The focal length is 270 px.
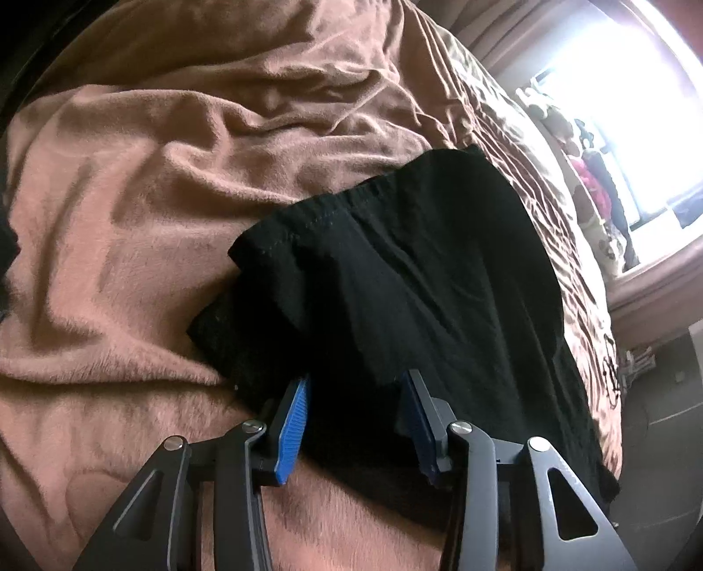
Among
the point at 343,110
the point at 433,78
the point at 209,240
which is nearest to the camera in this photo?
the point at 209,240

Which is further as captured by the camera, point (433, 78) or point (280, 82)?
point (433, 78)

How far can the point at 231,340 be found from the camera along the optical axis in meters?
0.097

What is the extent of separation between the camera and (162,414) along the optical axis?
7.5 centimetres

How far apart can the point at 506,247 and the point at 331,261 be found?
0.538ft

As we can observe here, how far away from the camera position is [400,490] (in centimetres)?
10.9

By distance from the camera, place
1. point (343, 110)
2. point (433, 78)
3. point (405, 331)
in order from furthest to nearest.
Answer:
point (433, 78) → point (343, 110) → point (405, 331)

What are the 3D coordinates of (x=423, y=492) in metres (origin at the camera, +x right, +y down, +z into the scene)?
(0.037, 0.101, 0.113)

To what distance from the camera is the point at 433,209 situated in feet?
0.594

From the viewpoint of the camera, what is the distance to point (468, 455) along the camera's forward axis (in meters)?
0.060

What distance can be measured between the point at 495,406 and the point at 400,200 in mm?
158

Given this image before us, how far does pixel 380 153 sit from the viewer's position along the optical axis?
189mm

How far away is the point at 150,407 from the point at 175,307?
4.1 centimetres

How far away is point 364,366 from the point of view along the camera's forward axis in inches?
4.26

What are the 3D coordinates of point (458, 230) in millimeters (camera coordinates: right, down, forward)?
(78, -53, 186)

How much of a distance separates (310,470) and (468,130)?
451 millimetres

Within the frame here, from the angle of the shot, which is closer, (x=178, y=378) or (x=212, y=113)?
(x=178, y=378)

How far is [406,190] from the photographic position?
0.574ft

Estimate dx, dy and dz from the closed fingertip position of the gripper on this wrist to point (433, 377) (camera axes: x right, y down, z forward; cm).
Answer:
(4.4, 0.6, 0.8)

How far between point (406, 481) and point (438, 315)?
0.096m

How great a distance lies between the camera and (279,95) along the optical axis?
0.476 feet

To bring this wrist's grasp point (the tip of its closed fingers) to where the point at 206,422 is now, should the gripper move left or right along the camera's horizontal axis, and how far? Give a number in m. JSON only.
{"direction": "left", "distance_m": 0.055}

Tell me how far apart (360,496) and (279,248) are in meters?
0.116

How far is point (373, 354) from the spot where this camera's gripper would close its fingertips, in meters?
0.023

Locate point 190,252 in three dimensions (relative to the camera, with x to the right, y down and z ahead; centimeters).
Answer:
(-7.1, -2.2, 10.0)

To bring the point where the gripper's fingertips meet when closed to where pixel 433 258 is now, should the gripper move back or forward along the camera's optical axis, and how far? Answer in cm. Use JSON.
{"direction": "forward", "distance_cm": 3.6}
